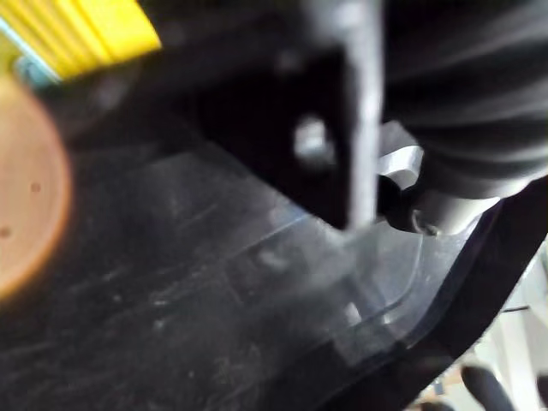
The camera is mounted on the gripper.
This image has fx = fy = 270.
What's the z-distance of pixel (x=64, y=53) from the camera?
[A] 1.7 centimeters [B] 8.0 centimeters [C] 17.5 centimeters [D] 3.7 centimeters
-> [B] 8.0 centimeters
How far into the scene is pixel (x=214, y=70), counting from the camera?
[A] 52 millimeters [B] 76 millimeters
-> [B] 76 millimeters
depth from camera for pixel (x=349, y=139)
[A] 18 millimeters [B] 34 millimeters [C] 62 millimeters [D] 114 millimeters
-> [C] 62 millimeters
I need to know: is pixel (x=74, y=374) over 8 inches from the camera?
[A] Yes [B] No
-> [B] No
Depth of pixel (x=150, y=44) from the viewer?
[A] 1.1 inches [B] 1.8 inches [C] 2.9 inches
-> [C] 2.9 inches
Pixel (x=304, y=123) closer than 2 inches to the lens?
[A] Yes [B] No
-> [B] No
